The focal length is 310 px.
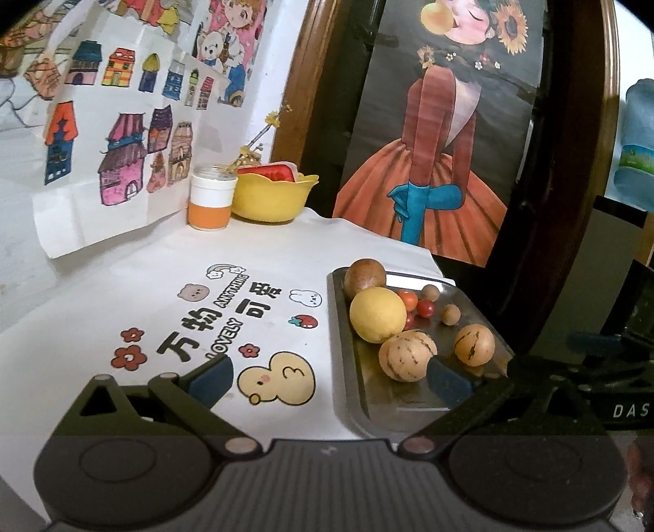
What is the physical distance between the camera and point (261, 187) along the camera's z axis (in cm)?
52.2

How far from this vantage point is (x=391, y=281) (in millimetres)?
447

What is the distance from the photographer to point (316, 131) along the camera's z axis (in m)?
0.77

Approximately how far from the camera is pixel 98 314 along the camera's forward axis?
0.23 metres

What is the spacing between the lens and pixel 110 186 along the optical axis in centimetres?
27.4

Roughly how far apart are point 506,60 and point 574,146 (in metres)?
0.38

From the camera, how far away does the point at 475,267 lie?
103.3cm

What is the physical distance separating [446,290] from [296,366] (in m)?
0.30

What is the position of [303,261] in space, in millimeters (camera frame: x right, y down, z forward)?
(-41, -35, 467)

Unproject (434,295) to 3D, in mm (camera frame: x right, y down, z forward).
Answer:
(145, 15, 406)

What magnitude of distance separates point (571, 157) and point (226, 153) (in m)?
1.04

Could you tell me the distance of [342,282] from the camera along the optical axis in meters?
0.40

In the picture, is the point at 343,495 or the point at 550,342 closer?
the point at 343,495

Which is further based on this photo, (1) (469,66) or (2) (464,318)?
(1) (469,66)

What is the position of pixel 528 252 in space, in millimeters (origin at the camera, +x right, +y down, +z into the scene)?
(728, -118, 942)

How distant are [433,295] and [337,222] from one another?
0.38 meters

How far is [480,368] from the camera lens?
0.954 feet

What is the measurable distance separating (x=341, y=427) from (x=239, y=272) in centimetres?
25.3

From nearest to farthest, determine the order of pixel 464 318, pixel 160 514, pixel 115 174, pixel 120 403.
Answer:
pixel 160 514 < pixel 120 403 < pixel 115 174 < pixel 464 318

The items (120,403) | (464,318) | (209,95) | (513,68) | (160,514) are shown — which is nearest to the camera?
(160,514)

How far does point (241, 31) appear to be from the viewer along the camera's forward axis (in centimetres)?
41.8

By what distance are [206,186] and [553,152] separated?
1.13 m

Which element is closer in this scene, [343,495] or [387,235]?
[343,495]
